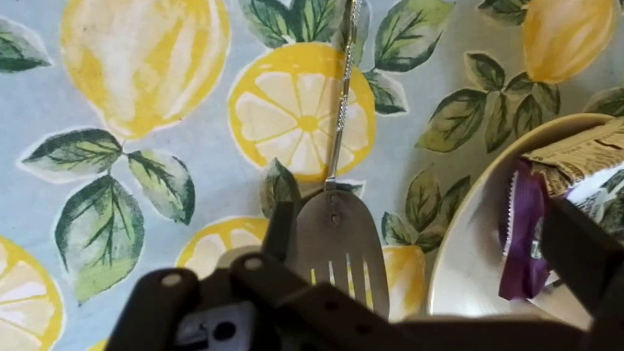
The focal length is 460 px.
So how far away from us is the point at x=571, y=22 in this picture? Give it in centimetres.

About 28.6 cm from the camera.

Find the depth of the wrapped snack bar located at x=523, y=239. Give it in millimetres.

It's roughly 246 mm from the lens.

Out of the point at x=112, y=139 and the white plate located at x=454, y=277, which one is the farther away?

I'd go with the white plate located at x=454, y=277.

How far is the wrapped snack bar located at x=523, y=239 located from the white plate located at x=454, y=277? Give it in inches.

Somewhere around 2.1 in.

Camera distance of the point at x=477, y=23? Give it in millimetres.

262 mm from the camera.

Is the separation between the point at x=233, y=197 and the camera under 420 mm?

Yes

